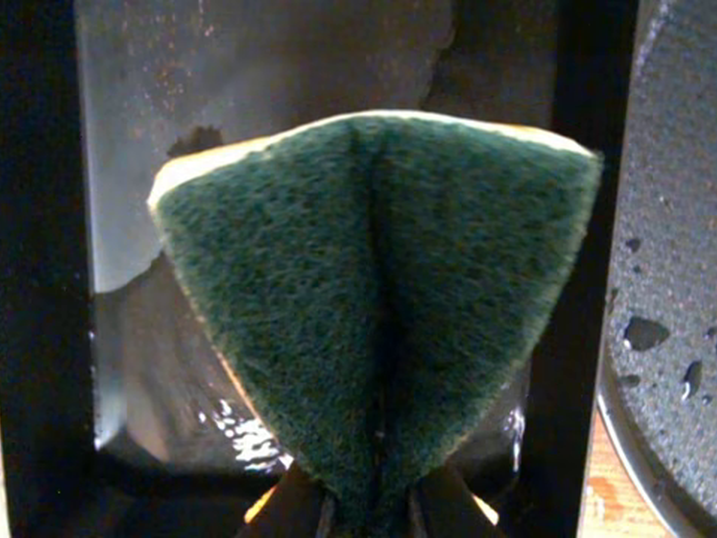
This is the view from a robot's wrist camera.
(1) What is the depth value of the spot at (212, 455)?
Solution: 19.8 cm
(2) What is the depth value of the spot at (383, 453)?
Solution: 7.3 cm
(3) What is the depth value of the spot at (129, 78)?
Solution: 17.6 cm
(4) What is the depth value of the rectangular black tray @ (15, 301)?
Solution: 15.7 cm
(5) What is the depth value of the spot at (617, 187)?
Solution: 14.2 cm
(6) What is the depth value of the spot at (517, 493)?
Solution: 19.7 cm
